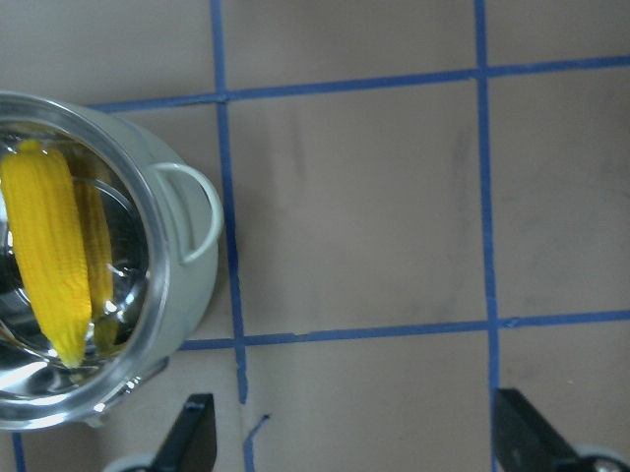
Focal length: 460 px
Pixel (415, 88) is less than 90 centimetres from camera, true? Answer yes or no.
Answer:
yes
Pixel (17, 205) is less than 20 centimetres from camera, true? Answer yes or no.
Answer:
no
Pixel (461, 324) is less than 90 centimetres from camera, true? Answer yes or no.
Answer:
yes
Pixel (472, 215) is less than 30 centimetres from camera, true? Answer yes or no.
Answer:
no
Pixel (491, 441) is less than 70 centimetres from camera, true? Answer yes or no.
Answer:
yes
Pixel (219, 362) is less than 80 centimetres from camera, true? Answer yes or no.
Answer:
yes
